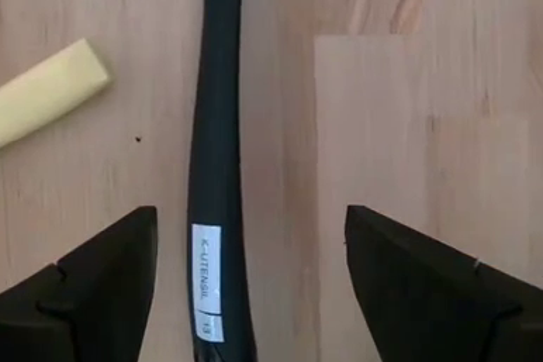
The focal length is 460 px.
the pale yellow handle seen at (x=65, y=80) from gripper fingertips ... 93 mm
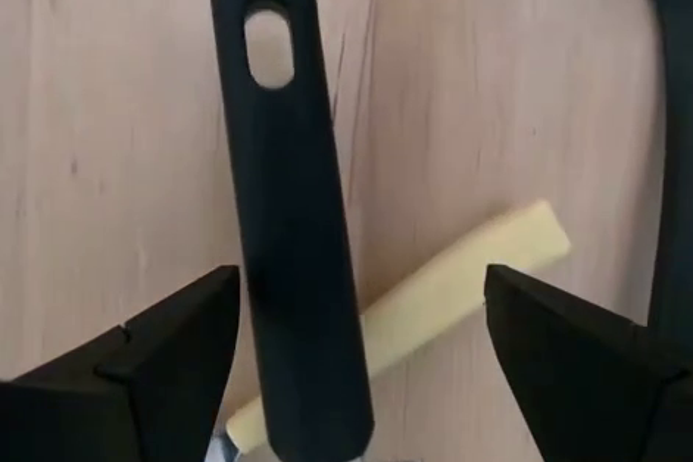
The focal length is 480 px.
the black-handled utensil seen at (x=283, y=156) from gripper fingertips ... 36 mm
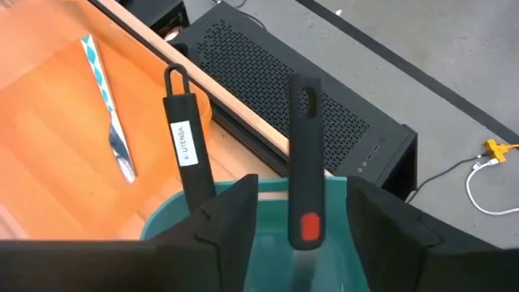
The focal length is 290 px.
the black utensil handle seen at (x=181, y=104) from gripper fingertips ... 103 mm
